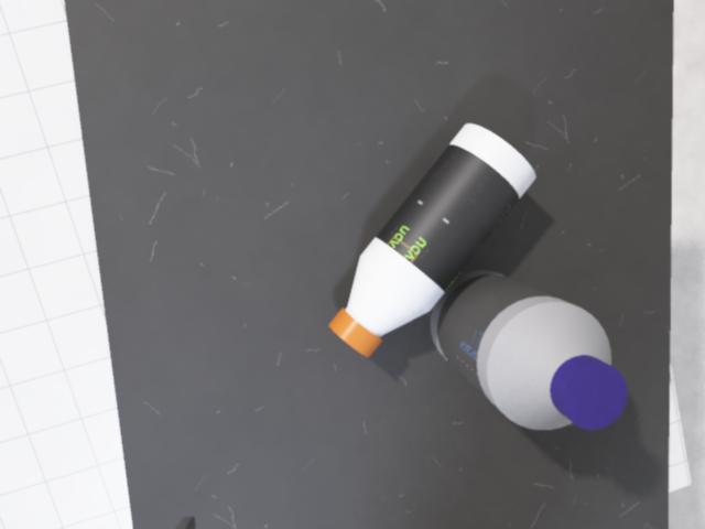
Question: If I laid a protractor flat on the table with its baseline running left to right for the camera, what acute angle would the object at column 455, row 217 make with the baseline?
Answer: 51 deg

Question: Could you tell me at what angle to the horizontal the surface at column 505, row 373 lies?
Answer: 55 deg

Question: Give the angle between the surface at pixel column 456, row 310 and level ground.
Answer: 90 deg

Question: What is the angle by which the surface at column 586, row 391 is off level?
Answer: 0 deg

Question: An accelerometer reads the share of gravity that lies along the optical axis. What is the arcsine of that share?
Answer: 77 deg

